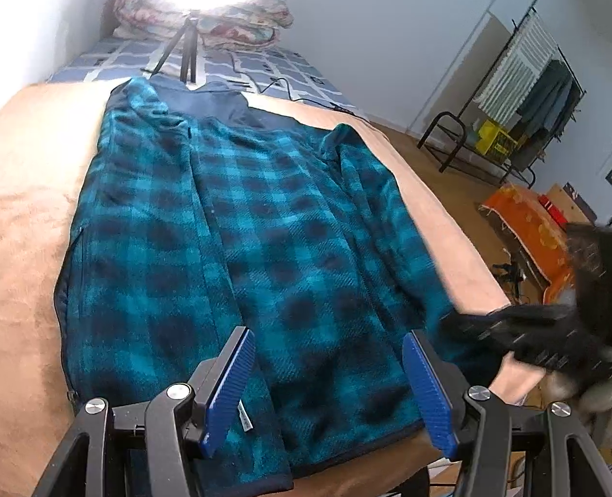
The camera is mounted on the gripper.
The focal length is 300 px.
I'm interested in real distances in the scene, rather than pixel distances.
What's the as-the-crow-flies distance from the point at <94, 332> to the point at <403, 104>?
Around 2.645m, point to point.
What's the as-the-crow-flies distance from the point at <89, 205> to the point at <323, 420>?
Around 0.286m, point to point.
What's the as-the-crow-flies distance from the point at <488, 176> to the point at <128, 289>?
Around 3.494m, point to point.
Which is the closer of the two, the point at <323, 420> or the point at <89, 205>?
The point at <323, 420>, it seems.
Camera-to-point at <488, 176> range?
Estimated at 2.821m.
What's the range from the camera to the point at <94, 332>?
I'd say 0.168m.
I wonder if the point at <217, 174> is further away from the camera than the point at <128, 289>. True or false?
True.
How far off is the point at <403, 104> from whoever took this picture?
2.259m or so.
